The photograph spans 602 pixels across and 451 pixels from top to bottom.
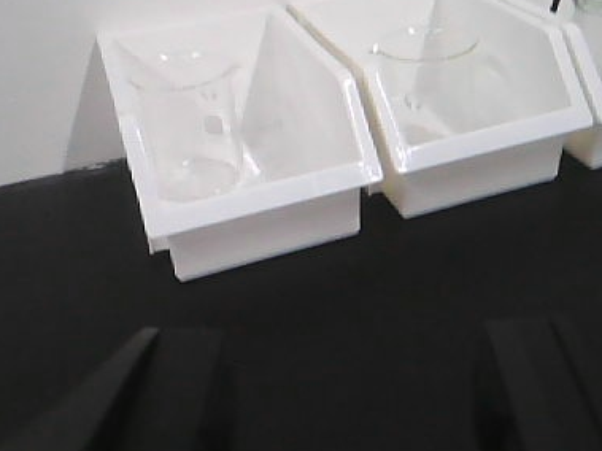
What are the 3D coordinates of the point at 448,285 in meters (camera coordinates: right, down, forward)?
(0.092, 0.037, 0.489)

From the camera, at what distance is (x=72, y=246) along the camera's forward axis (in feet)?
1.883

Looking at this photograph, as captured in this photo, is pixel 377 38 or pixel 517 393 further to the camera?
pixel 377 38

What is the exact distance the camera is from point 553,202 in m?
0.553

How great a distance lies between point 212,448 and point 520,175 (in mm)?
497

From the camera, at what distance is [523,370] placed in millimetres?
103

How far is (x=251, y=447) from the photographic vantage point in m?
0.400

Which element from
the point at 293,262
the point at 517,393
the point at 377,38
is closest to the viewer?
the point at 517,393

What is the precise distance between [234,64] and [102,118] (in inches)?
4.71

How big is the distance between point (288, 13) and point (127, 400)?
1.883 ft

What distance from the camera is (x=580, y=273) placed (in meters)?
0.484

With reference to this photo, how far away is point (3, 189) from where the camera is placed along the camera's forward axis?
2.175ft

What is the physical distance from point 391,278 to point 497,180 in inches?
4.84

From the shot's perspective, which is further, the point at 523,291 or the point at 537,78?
the point at 537,78

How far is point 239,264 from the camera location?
0.526 m

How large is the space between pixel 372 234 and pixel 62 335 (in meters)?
0.208

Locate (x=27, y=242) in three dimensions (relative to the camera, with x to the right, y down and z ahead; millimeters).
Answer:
(-196, 11, 588)

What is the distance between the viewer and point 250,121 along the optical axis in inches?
26.46

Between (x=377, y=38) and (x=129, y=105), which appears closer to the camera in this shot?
(x=129, y=105)

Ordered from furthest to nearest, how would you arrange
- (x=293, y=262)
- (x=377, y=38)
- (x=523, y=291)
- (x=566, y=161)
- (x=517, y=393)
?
1. (x=377, y=38)
2. (x=566, y=161)
3. (x=293, y=262)
4. (x=523, y=291)
5. (x=517, y=393)

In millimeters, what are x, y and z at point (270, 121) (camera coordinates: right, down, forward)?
(-25, -87, 653)

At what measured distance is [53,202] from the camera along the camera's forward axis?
2.078 feet

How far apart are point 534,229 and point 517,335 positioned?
438mm
